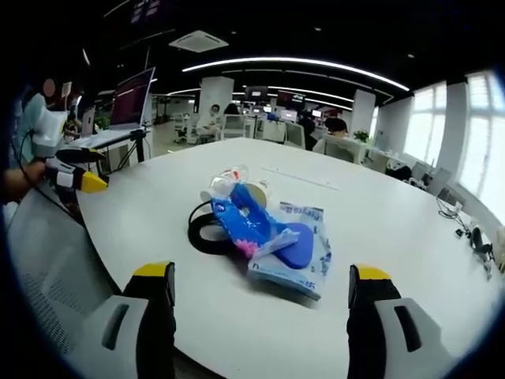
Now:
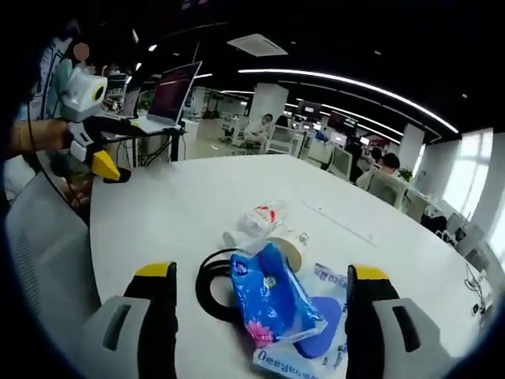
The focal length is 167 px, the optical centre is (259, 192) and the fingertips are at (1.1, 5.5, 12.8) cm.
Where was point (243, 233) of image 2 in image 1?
[216, 192]
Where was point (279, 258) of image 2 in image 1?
[247, 192]
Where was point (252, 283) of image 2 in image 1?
[231, 215]
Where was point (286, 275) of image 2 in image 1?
[255, 203]
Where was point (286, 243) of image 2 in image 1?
[250, 184]
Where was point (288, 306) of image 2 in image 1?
[264, 225]
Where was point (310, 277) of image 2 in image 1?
[278, 212]
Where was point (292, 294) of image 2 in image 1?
[264, 216]
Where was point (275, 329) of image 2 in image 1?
[259, 242]
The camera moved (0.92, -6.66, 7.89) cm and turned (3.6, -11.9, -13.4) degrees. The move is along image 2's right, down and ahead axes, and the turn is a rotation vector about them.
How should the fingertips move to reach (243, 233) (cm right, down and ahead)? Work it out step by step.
Same point in image 1: (216, 192)
Lens distortion: small
Corrected for the turn = (216, 192) rotated by (-3.6, 11.9, 13.4) degrees = (251, 197)
Shift in y = 197 - 233 = -36 px
Pixels from centre = 197 - 192 = 5 px
Depth = (focal length * move down - pixels from centre * move ahead) / shift = (167 * (-6.66) - 5 * 7.89) / (-36) = (-1112.22 - 39.45) / (-36) = -1151.67 / (-36) = 32.0 cm
Right of the camera: about -3.1 cm
Down from the camera: about 8.2 cm
Offset = (right, down, depth) - fingertips = (-3.1, 8.2, 32.0) - (1.1, 5.5, 12.8) = (-4.2, 2.7, 19.2) cm
Would closing now pinch that exact spot? no
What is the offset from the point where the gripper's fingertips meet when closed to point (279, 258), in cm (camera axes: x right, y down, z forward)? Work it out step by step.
Same point in image 1: (247, 192)
Lens distortion: too large to triangulate
Estimated depth: about 20.0 cm
Right of the camera: about 2.5 cm
Down from the camera: about 8.5 cm
Offset = (right, down, depth) - fingertips = (2.5, 8.5, 20.0) - (1.1, 5.5, 12.8) = (1.4, 3.0, 7.2) cm
Would closing now pinch that exact spot? no
